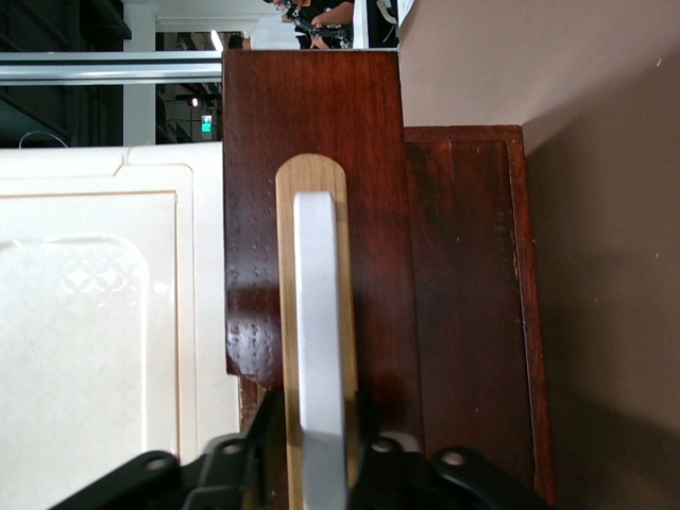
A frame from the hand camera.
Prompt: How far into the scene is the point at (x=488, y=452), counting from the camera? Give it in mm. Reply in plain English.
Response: The camera is separated from the point at (x=488, y=452) by 274 millimeters.

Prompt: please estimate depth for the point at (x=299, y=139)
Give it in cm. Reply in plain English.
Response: The distance between the lens and the point at (x=299, y=139) is 17.7 centimeters.

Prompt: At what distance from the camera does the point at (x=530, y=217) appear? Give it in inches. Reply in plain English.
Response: The distance between the lens and the point at (x=530, y=217) is 11.2 inches.

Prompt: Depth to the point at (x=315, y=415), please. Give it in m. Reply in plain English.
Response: From where the picture was taken, the point at (x=315, y=415) is about 0.141 meters away.

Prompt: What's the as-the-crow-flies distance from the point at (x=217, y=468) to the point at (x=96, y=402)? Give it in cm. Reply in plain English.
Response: Going straight from the point at (x=217, y=468) to the point at (x=96, y=402) covers 21.9 centimeters.

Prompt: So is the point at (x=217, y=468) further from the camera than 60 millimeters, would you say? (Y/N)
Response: Y.

